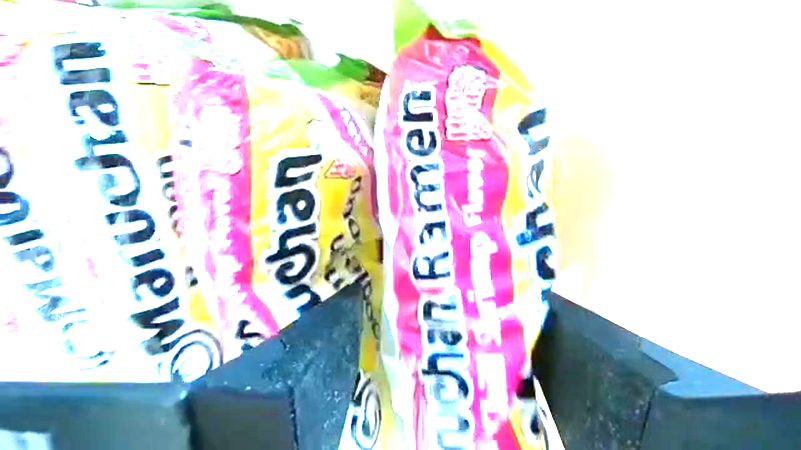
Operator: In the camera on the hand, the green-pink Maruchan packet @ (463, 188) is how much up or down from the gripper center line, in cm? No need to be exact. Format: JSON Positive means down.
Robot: {"down_cm": -4}
